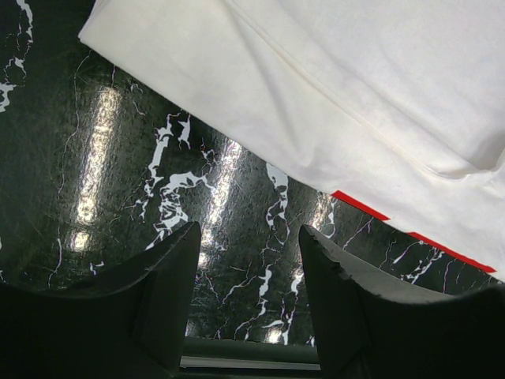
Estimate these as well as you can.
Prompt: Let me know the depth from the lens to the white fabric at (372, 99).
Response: approx. 0.266 m

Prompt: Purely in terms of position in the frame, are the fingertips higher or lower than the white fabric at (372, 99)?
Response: lower

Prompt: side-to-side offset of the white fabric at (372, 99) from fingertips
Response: right: 0.104 m

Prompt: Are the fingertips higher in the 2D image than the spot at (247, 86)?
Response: no

